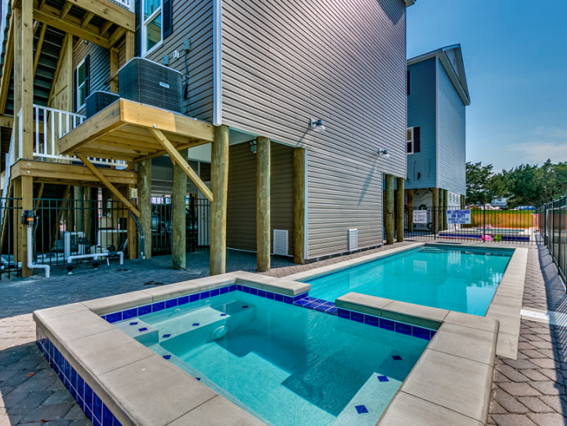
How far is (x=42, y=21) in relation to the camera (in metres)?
6.66

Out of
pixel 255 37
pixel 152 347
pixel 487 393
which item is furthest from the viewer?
pixel 255 37

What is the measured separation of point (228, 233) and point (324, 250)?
3.30 meters

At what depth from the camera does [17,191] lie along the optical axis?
21.1 feet

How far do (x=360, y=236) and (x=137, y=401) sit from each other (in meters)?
8.69

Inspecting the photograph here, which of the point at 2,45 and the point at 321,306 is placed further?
the point at 2,45

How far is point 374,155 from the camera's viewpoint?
34.0 feet

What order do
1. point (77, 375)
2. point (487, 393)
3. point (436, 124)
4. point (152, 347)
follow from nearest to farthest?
1. point (487, 393)
2. point (77, 375)
3. point (152, 347)
4. point (436, 124)

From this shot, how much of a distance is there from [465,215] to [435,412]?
476 inches

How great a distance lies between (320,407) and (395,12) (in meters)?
14.0

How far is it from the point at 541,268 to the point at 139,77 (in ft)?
29.7

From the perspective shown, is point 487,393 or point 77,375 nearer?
point 487,393

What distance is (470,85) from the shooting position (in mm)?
21137

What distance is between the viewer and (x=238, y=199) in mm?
9108

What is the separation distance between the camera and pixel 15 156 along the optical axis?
243 inches

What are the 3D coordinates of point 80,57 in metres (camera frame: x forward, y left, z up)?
(9.77, 6.74, 5.16)

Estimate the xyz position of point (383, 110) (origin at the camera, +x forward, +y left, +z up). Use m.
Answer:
(10.93, -3.74, 3.84)

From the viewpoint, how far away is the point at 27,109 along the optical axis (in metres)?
5.73

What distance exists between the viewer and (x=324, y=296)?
4981 millimetres

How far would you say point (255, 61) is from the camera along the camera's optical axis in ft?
19.6

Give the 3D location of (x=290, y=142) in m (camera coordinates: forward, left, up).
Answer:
(6.81, -0.18, 1.63)

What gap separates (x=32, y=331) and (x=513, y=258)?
9.84 metres

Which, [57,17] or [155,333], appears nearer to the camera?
[155,333]
